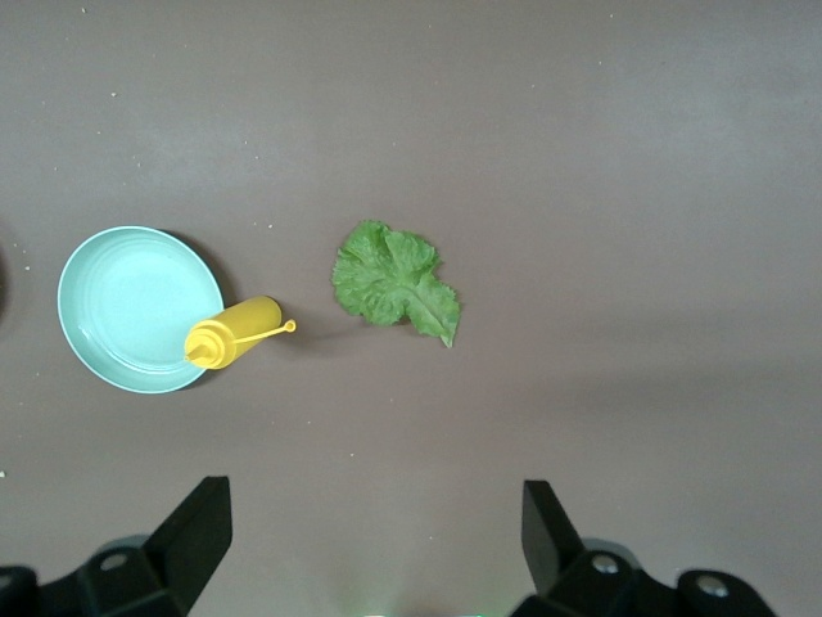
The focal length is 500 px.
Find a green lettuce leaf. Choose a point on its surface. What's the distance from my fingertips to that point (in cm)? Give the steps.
Where the fingertips would meet: at (381, 491), depth ≈ 16.4 cm
Green lettuce leaf: at (383, 279), depth ≈ 56.4 cm
Ahead = object depth − fingertip depth = 56.4 − 16.4 = 40.0 cm
Right of the fingertips ≈ -2.4 cm
Down from the fingertips ≈ -9.5 cm
Distance = √(ahead² + right² + down²) = √(40.0² + (-2.4)² + (-9.5)²) = 41.2 cm
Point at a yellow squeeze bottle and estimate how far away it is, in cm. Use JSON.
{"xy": [218, 339], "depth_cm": 44.0}
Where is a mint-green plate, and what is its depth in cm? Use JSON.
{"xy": [135, 288], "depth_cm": 58.8}
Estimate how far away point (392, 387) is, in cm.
60.1
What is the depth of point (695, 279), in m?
0.557
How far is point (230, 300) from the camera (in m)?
0.589
